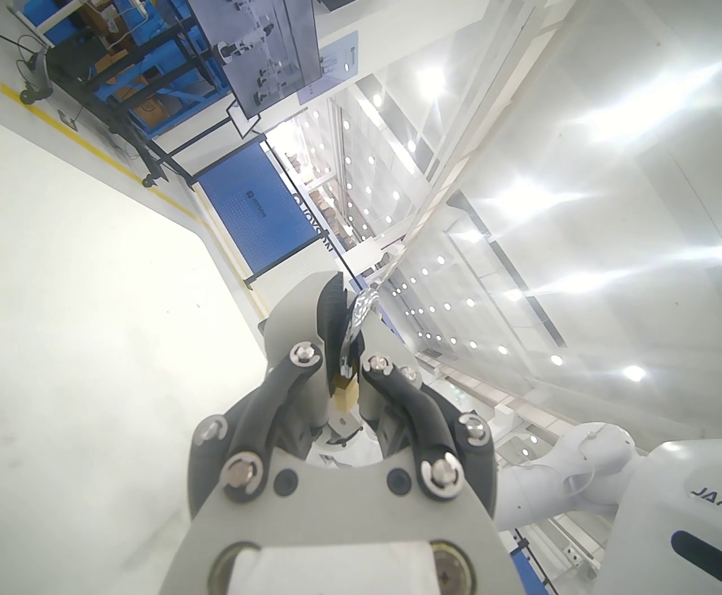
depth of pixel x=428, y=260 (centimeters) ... 667.0
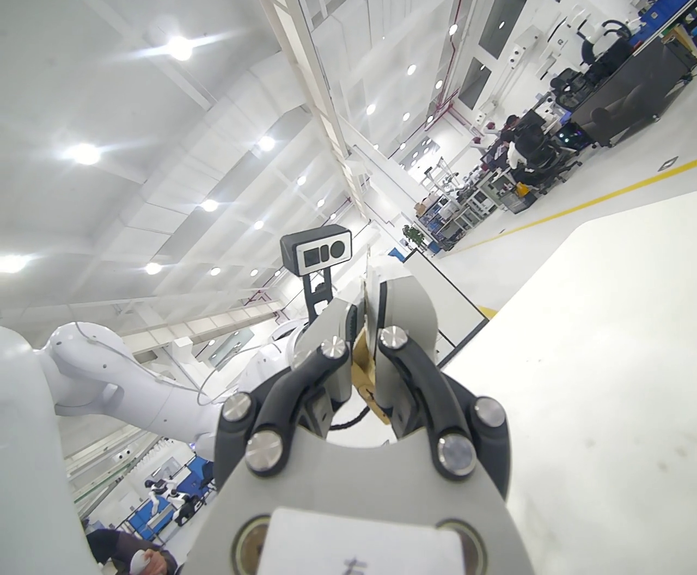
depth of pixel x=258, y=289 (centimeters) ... 693.6
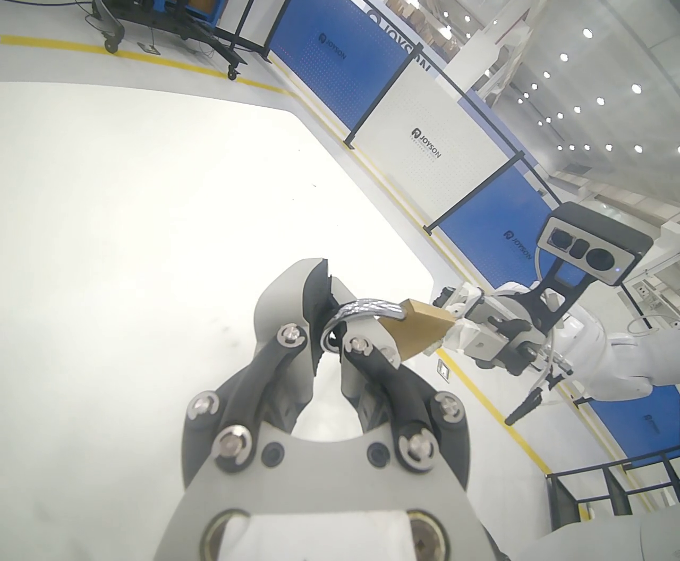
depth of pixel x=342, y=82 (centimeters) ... 277.6
